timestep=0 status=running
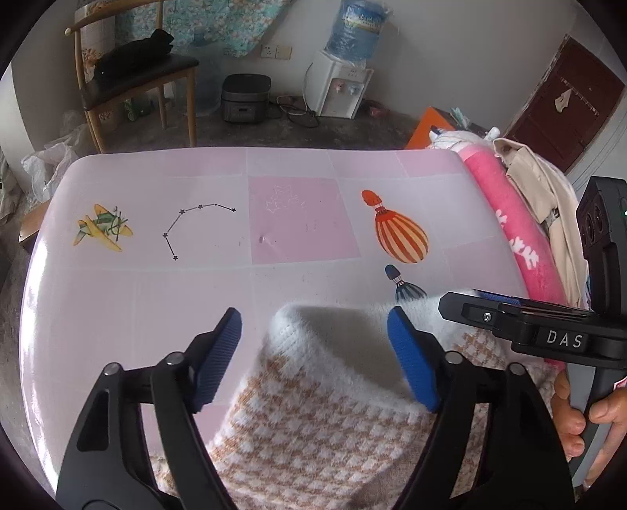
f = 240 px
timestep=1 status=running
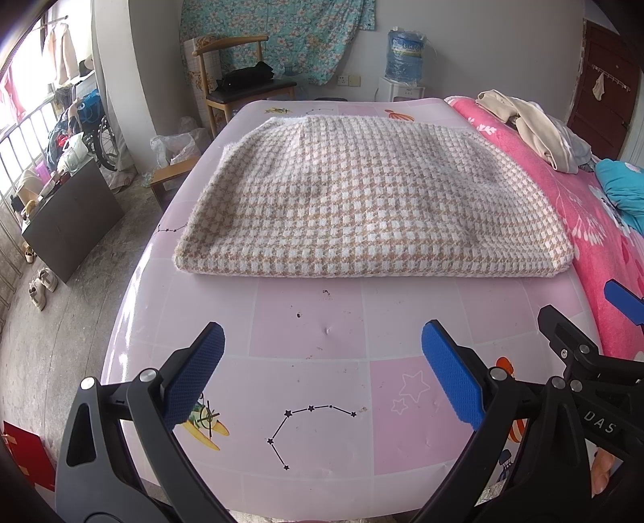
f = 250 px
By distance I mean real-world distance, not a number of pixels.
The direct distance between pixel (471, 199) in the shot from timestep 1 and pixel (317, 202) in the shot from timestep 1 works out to 18.3 centimetres.
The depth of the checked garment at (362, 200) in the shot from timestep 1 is 25.1 centimetres.
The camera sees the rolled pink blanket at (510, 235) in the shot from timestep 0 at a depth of 27.3 centimetres.
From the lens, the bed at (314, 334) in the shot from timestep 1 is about 20.5 centimetres away.
